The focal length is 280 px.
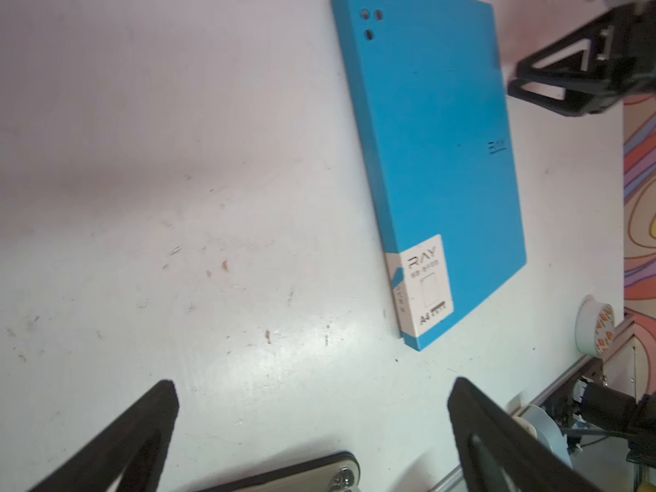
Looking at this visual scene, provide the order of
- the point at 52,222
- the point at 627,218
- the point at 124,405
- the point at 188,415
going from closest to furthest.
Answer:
the point at 52,222, the point at 124,405, the point at 188,415, the point at 627,218

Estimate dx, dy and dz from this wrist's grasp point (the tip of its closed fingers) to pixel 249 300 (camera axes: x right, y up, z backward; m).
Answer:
(-0.052, 0.011, -0.110)

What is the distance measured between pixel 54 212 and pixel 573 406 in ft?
2.35

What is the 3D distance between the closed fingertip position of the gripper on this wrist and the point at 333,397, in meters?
0.18

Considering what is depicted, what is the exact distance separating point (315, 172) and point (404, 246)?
103mm

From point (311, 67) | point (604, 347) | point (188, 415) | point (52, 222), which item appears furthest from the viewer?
point (604, 347)

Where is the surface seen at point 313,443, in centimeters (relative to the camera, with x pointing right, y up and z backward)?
(-1.4, -16.2, -24.3)

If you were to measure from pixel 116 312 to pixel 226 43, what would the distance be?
7.28 inches

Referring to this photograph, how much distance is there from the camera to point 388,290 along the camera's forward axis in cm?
27.9

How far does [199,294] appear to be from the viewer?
0.19 m

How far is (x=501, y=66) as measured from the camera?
36.2 centimetres

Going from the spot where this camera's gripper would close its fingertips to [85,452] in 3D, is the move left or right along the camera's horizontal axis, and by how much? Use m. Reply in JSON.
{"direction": "left", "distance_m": 0.049}

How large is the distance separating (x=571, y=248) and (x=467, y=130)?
0.34 meters

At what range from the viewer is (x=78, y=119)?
0.483 ft

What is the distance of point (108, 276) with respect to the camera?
6.24 inches

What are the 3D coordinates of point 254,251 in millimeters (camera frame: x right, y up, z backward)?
(-56, -4, -205)

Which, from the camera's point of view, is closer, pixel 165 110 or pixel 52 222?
pixel 52 222

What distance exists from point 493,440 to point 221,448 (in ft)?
0.65

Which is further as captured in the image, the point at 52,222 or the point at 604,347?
the point at 604,347

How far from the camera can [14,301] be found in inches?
5.40

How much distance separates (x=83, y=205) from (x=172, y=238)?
5.1 centimetres

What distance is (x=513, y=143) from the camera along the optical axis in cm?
38.5

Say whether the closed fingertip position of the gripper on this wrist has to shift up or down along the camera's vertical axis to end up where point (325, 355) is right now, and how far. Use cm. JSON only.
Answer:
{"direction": "down", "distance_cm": 4.0}

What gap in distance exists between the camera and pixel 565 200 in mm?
473

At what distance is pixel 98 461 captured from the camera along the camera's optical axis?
59mm

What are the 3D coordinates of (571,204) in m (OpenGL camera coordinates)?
(0.402, 0.065, -0.487)

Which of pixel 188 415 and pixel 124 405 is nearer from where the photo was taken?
pixel 124 405
